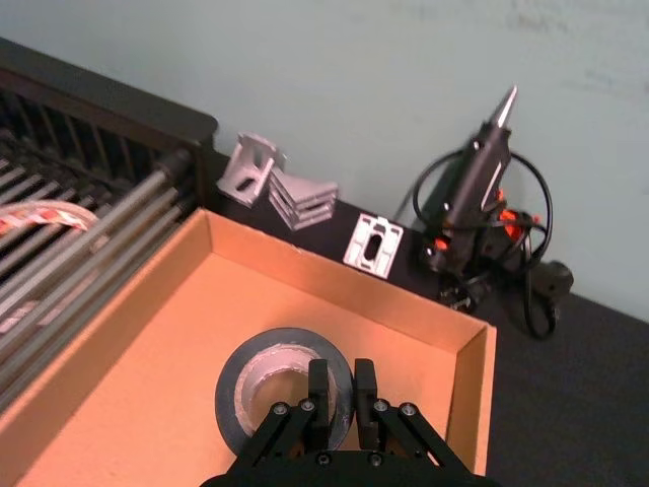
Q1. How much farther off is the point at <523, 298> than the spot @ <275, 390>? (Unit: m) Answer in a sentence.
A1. Relative to the camera, the point at <523, 298> is deeper than the spot @ <275, 390> by 0.051 m.

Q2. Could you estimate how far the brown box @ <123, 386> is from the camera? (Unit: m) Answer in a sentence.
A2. The image puts the brown box @ <123, 386> at a depth of 0.223 m.

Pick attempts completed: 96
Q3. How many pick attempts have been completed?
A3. 96 pick attempts

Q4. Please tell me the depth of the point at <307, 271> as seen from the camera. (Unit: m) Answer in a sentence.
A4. In camera coordinates, the point at <307, 271> has a depth of 0.270 m.

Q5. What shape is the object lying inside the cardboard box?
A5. A round ring

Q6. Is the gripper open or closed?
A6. The gripper is slightly open, with a narrow gap between its fingers.

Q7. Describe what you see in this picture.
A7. A black gripper reaches over a roll of grey tape in a shallow cardboard box, with metal brackets and a black corded tool on the dark surface behind it and a rack of metal rods to the left.

